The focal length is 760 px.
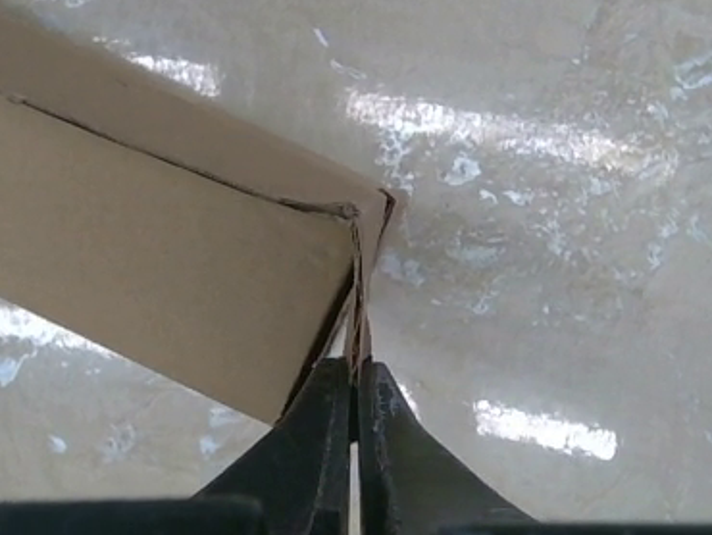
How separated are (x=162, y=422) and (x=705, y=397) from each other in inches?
10.16

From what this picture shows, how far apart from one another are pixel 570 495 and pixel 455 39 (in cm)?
21.9

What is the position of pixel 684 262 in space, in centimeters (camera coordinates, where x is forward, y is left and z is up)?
(34.1, -14.9, 0.2)

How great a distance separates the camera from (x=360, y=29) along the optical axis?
13.51 inches

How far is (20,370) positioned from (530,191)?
262 millimetres

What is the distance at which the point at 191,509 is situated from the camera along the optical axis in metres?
0.034

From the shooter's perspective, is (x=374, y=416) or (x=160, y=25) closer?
(x=374, y=416)

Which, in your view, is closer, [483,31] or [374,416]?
[374,416]

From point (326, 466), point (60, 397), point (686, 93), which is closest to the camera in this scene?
point (326, 466)

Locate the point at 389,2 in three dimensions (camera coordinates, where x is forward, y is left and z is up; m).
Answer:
(0.341, -0.015, 0.118)

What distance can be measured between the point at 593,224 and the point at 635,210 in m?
0.020

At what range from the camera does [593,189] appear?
341 mm

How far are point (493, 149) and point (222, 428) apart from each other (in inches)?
7.27

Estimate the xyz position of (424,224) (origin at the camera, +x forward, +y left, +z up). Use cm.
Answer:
(34.9, -3.1, 2.0)

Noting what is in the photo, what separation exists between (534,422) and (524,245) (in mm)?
84

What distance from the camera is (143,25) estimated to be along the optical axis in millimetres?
351

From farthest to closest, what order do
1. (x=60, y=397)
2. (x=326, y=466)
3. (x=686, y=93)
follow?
(x=60, y=397), (x=686, y=93), (x=326, y=466)

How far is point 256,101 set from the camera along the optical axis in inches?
13.79

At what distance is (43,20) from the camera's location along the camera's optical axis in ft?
1.166

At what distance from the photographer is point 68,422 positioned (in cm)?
37.4

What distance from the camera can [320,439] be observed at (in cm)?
10.0

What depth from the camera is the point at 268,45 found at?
347 millimetres

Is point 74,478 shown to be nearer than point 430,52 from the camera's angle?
No
